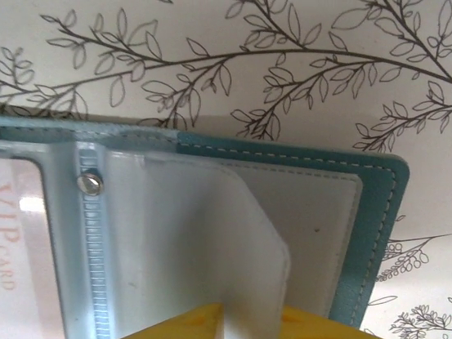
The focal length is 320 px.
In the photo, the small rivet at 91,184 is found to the left of the gripper.
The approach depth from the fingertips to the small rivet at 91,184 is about 0.2 in.
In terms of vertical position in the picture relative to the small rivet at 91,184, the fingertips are further down.
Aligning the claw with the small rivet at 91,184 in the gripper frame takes 1.5 in left and 1.6 in up.
